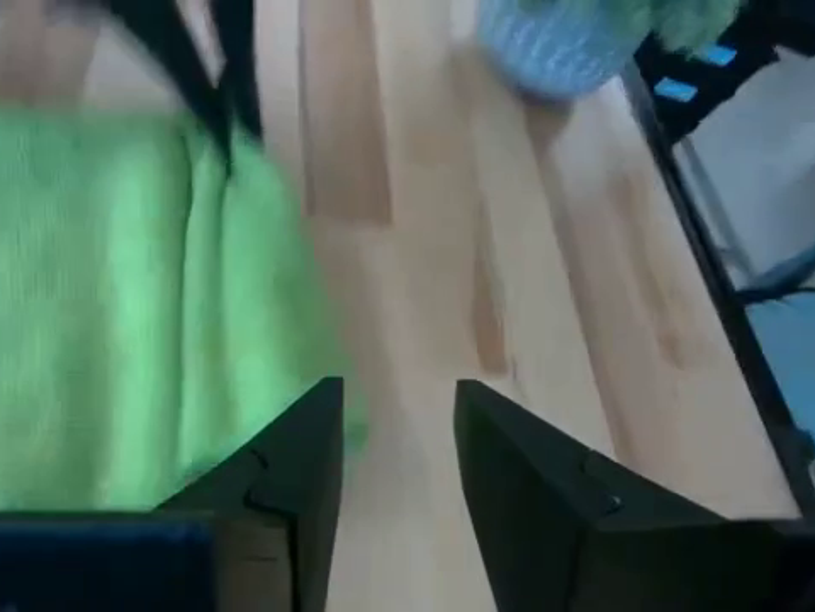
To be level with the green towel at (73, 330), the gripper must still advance 4.2cm.
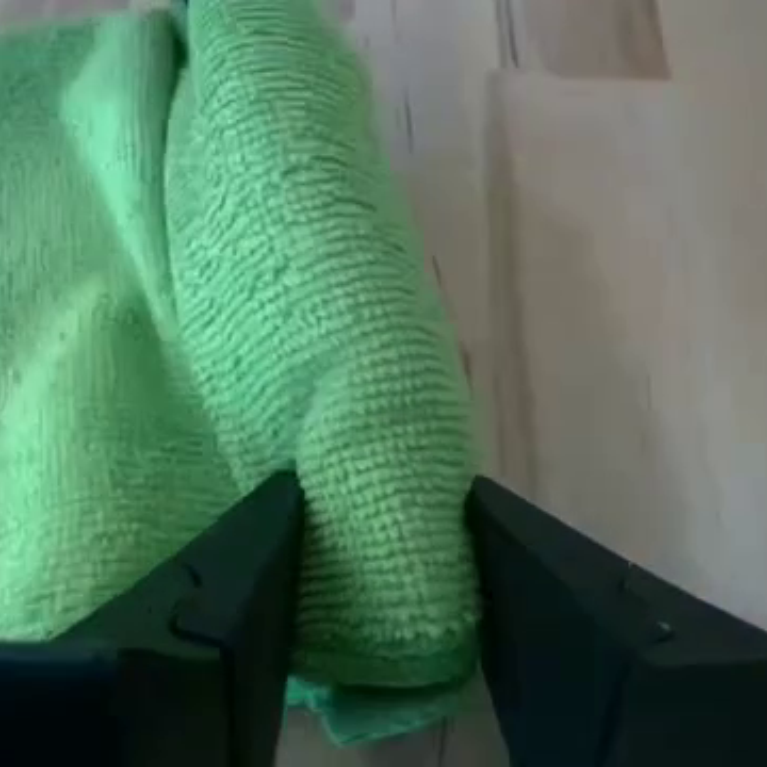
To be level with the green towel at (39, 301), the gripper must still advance 3.8cm.
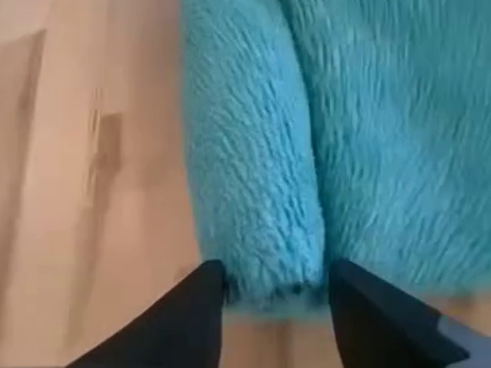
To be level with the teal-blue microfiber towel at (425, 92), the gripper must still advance 2.9cm.
